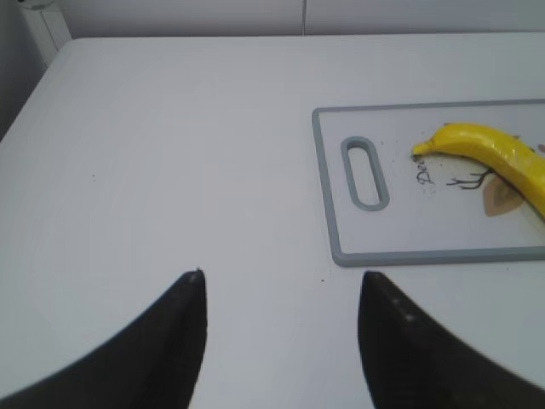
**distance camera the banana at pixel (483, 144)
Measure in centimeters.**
45 cm

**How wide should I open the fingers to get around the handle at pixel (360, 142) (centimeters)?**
4 cm

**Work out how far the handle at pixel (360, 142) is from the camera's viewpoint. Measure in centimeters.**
50 cm

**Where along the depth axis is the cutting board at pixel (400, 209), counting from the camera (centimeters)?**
43 cm

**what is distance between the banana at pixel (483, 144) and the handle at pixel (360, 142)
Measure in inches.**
5 in

